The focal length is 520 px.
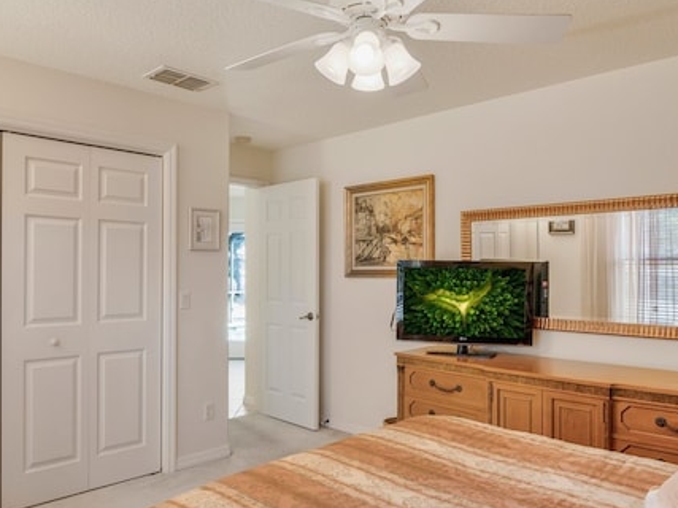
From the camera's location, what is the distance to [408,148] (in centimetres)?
382

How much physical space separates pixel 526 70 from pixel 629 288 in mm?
1314

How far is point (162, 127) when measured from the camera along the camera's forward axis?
3.33 metres

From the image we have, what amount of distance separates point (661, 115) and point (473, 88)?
1.00 meters

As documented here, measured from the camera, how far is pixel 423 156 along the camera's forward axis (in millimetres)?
3741

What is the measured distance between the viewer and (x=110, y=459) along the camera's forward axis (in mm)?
3135

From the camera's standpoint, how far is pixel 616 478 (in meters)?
1.53

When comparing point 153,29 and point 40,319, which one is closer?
point 153,29

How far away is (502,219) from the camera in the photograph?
3.32m

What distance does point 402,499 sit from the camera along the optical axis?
140 cm

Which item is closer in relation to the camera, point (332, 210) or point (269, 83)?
point (269, 83)

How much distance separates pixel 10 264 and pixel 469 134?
2.88 metres

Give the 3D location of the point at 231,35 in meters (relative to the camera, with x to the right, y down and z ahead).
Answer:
(-0.50, -1.01, 2.39)

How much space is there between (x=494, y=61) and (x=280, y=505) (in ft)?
7.81

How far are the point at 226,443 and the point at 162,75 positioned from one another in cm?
248

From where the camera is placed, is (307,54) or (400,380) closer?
(307,54)

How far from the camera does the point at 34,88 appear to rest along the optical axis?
2801 millimetres

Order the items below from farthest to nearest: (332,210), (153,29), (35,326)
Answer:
1. (332,210)
2. (35,326)
3. (153,29)

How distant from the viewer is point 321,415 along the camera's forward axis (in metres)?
4.33

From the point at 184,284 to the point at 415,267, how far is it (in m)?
1.53

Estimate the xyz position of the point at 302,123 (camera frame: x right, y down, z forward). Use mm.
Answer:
(-276, -984, 3873)

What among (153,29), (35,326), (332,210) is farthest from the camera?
(332,210)

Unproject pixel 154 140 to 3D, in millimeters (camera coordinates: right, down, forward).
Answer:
(-1170, -722, 3266)
